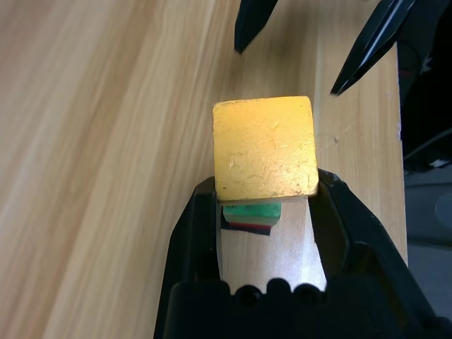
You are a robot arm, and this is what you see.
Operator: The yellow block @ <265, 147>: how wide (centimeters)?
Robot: 4.0 cm
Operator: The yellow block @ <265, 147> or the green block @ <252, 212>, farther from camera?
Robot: the green block
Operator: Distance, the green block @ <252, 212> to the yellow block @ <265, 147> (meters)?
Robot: 0.096 m
